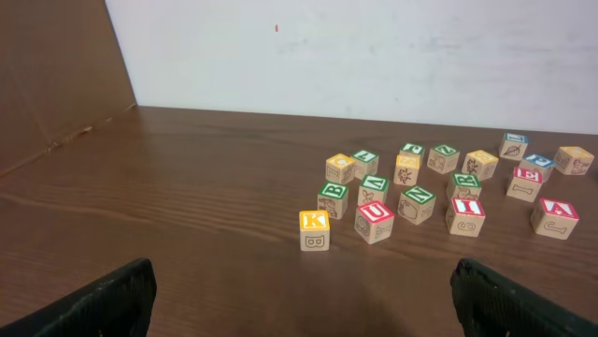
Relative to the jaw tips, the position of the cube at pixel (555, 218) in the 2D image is higher.
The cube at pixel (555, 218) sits 32 centimeters from the camera.
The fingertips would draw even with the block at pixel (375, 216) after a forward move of 19 centimeters.
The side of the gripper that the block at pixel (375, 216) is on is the right.
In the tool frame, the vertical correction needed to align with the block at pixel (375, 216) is 11 centimeters down.
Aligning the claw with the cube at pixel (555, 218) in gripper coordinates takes 27 centimeters right and 11 centimeters down.
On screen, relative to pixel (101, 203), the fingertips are lower.
